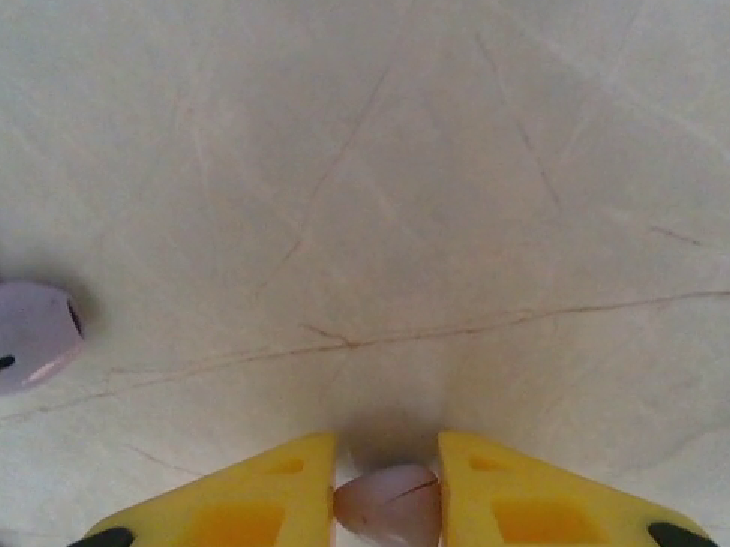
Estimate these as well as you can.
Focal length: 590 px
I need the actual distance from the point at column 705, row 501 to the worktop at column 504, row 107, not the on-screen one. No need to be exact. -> Around 75 mm.
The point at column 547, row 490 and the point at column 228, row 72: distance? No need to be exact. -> About 61 mm.
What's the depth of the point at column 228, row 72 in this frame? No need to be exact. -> It's roughly 64 mm from the lens.
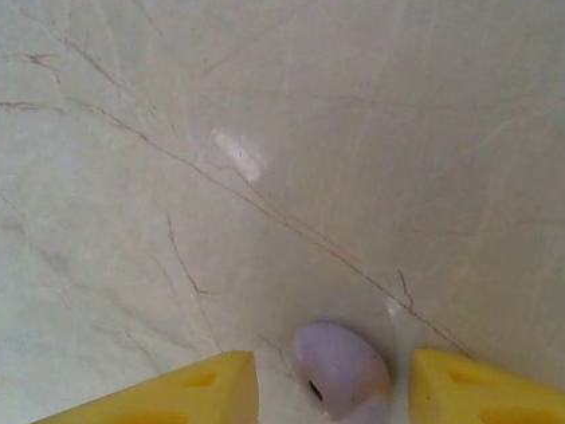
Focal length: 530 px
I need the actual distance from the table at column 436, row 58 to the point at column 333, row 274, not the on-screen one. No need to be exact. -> Around 40 mm.
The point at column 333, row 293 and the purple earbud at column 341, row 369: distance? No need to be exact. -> About 13 mm.
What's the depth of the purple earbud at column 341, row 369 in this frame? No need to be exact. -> It's roughly 89 mm from the lens.
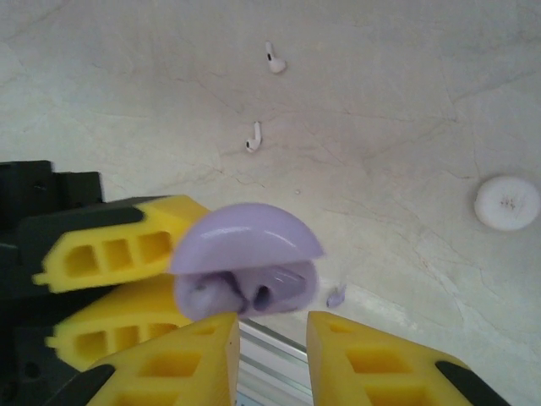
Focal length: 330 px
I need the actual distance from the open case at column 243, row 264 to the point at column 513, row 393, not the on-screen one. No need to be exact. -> Around 381 mm.
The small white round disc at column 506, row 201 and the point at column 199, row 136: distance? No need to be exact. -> About 305 mm.
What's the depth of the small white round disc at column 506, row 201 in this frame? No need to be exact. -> It's roughly 283 mm from the lens.
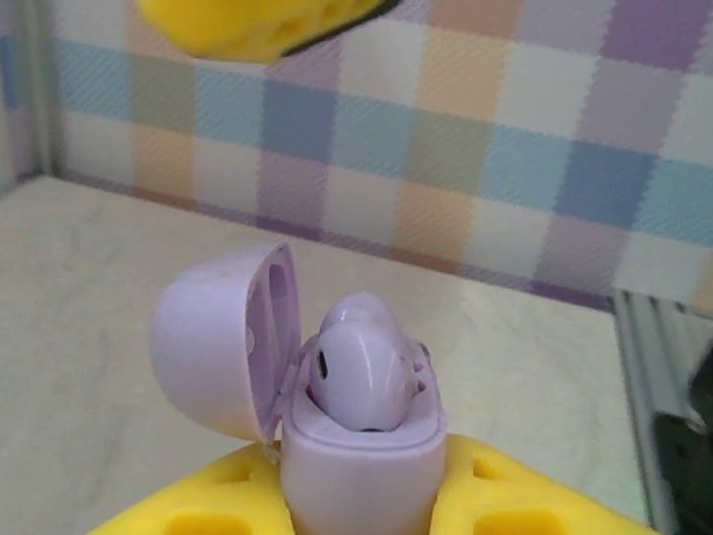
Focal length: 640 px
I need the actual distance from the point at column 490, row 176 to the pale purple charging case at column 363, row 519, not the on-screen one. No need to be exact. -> Around 678 mm.
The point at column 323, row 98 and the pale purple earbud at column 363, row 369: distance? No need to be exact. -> About 684 mm.
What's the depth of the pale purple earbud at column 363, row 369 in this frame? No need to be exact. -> It's roughly 72 mm from the lens.
